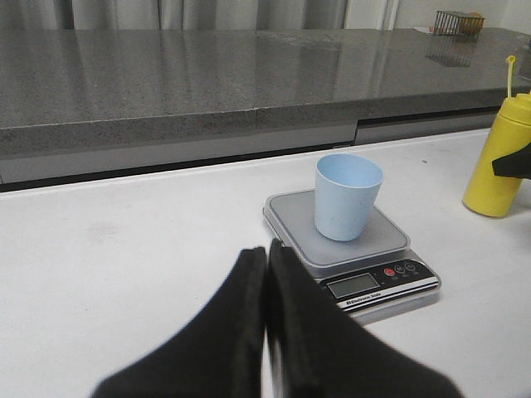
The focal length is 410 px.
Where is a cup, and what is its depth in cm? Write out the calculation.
Location: (349, 178)
Opposite edges: (327, 236), (355, 155)
Apparent size = sqrt((355 - 327)**2 + (236 - 155)**2) = 86 px
Physical size ~ 10.2 cm
Distance = focal length * physical size / apparent size = 410 * 10.2 / 86 = 48.6 cm
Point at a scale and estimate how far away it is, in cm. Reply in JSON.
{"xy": [371, 273], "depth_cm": 45.5}
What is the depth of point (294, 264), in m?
0.110
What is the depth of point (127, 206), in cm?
56.4
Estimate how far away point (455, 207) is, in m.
0.619
